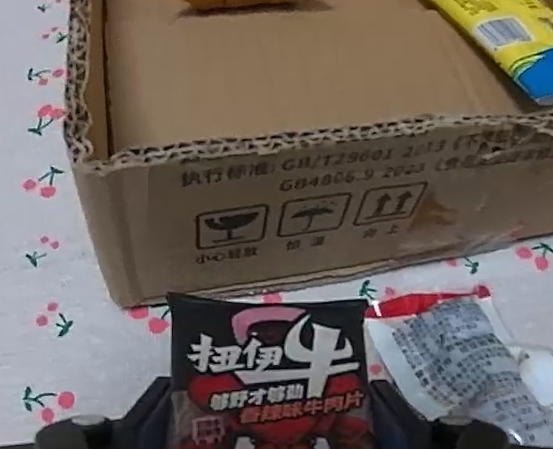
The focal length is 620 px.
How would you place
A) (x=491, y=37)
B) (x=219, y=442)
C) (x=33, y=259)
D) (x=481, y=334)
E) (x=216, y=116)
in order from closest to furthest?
1. (x=219, y=442)
2. (x=481, y=334)
3. (x=33, y=259)
4. (x=216, y=116)
5. (x=491, y=37)

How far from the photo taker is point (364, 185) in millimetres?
172

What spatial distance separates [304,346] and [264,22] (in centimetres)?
18.0

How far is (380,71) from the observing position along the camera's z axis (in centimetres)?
26.3

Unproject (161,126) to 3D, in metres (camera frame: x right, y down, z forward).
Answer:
(-0.044, -0.037, 0.231)

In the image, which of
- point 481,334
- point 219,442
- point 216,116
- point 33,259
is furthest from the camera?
point 216,116

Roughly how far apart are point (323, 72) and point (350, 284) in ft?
0.31

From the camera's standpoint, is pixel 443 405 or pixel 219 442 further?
pixel 443 405

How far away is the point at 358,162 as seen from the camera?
0.529 ft

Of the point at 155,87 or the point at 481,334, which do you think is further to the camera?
the point at 155,87

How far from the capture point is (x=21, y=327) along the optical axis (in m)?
0.20

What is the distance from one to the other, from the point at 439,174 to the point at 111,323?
0.12 m

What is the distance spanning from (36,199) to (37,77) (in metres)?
0.07

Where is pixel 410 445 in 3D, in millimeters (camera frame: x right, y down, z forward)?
(25, 41, 108)

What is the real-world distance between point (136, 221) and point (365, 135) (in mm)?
63

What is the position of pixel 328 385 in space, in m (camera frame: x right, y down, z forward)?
(0.012, 0.036, 0.136)

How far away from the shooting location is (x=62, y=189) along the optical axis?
0.23 metres

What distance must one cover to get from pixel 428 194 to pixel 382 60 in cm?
10.4

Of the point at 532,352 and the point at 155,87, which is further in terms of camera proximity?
the point at 155,87

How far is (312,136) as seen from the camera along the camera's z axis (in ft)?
0.50

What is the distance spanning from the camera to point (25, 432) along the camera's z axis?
0.584 ft

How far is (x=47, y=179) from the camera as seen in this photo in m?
0.23

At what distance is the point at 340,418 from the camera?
0.13 m
